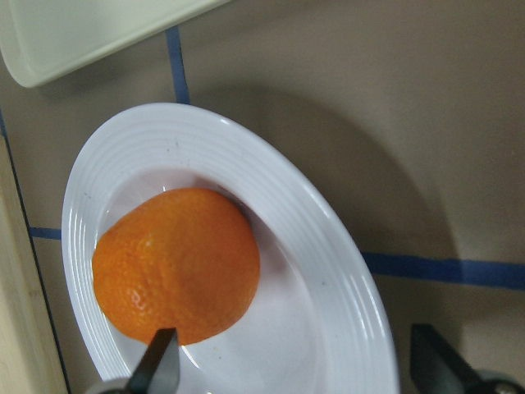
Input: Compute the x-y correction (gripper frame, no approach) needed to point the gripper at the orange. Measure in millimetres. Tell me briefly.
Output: Shift it 47mm left and 33mm up.
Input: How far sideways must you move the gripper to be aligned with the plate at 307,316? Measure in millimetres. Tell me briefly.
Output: It comes to 8mm right.
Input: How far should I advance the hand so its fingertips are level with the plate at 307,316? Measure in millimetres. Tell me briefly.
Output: About 21mm, forward only.
